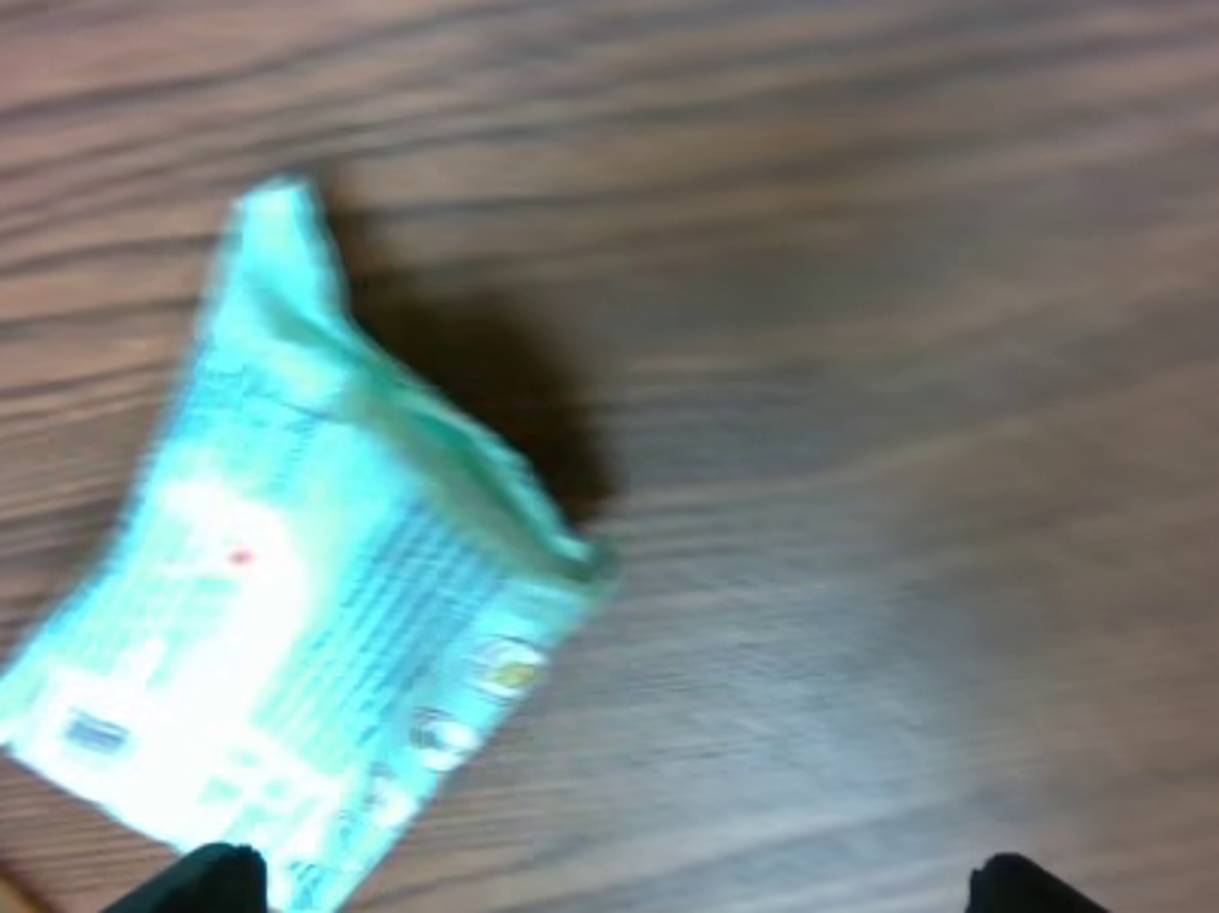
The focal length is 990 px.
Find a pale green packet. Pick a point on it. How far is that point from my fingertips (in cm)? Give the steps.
Where the fingertips would meet: pixel (620, 900), depth ≈ 9.5 cm
Pale green packet: pixel (304, 635), depth ≈ 15.6 cm
Forward = object depth - fingertip depth = 15.6 - 9.5 = 6.1 cm
Right of the fingertips ≈ -5.0 cm
Down from the fingertips ≈ -2.0 cm
Total distance = sqrt(forward^2 + right^2 + down^2) = sqrt(6.1^2 + (-5.0)^2 + (-2.0)^2) = 8.1 cm
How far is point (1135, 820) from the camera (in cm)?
19.0
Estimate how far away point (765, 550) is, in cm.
17.1
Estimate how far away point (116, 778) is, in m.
0.176
